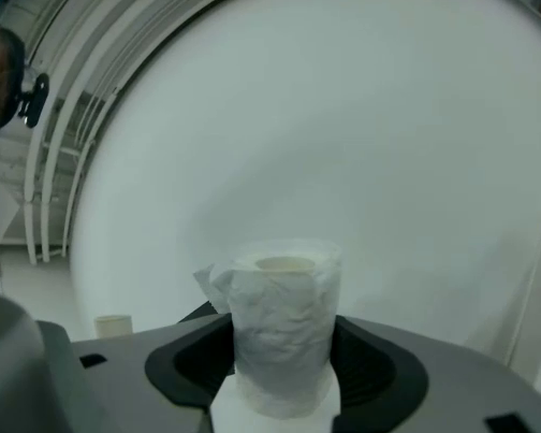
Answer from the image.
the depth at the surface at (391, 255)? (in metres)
0.170 meters
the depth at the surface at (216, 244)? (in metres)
0.269 meters
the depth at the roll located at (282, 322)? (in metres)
0.078 meters
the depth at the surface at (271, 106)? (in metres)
0.273 meters
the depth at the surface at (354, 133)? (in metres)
0.210 meters
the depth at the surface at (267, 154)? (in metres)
0.256 meters
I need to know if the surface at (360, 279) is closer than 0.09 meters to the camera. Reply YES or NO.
NO
